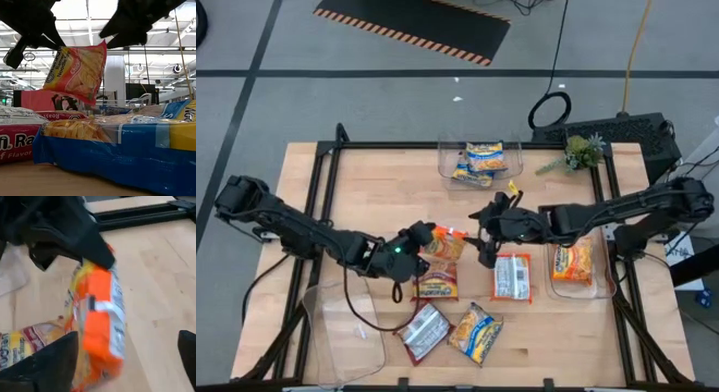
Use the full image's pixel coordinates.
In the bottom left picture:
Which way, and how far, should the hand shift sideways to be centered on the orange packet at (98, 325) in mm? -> Maybe 18 millimetres to the left.
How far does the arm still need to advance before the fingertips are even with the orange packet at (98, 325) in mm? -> Roughly 24 millimetres.
